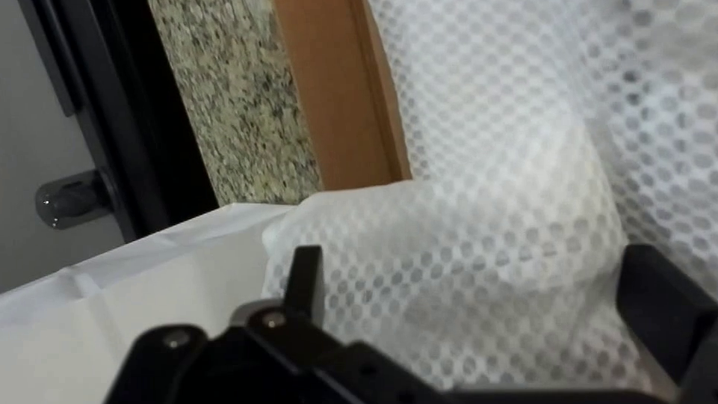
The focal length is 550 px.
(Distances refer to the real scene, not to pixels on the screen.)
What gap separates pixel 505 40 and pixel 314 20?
4.40 inches

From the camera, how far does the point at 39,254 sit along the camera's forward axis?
1.407m

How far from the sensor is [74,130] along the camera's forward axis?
4.840 feet

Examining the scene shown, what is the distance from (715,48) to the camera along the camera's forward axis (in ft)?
0.417

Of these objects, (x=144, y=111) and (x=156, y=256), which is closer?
(x=156, y=256)

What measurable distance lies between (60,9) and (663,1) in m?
1.469

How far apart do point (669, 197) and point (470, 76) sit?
7.5 centimetres

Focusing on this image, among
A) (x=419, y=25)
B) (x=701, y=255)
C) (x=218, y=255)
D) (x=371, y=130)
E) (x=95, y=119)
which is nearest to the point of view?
(x=701, y=255)

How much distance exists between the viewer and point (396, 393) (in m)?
0.086

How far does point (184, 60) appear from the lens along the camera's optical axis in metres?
0.492

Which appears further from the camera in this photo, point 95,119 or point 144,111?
point 95,119

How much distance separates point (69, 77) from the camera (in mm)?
1407

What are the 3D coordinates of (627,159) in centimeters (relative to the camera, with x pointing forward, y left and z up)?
(15.5, -7.7, 1.2)

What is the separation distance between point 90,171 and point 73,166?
0.050 m

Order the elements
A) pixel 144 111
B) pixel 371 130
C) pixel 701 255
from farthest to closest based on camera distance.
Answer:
pixel 144 111 → pixel 371 130 → pixel 701 255

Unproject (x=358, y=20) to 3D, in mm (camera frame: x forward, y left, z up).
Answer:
(266, 0, 87)

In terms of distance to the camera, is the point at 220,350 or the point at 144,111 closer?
the point at 220,350

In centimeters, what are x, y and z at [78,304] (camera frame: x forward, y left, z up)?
(31.4, 15.9, -5.8)

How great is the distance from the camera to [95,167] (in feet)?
4.905

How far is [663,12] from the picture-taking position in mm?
132

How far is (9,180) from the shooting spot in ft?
4.518

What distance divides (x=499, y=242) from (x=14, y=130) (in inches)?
60.30

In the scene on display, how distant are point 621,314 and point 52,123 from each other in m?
1.573
